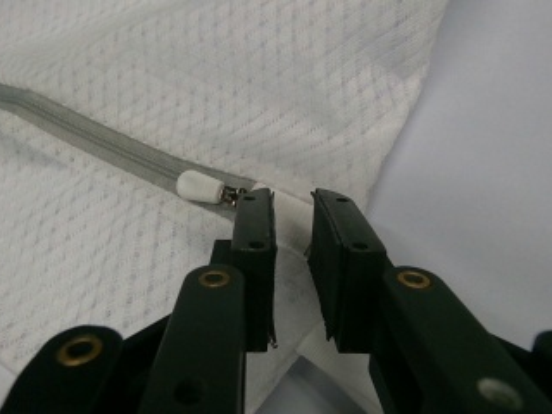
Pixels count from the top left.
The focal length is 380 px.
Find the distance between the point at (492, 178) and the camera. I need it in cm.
14.0 centimetres

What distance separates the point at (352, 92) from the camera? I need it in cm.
14.3 centimetres

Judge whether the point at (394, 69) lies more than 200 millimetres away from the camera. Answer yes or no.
no

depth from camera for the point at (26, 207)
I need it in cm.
14.4 centimetres

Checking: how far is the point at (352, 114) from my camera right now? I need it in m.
0.142 metres

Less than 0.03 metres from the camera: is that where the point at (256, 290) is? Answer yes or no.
no

